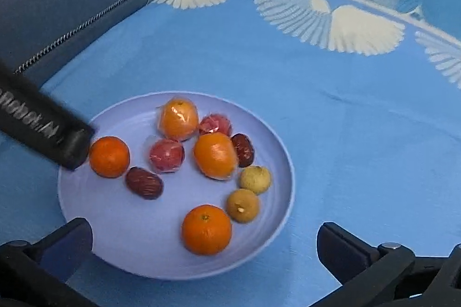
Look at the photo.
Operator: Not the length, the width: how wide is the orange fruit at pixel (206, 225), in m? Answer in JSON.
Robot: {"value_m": 0.04}
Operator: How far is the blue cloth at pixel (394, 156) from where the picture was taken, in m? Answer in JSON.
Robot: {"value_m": 0.33}
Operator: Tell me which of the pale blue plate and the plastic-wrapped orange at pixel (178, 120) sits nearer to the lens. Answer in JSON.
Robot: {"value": "pale blue plate"}
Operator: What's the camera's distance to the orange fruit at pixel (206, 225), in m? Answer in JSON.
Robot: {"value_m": 0.25}
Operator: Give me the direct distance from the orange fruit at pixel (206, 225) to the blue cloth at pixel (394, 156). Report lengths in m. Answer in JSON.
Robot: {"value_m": 0.23}
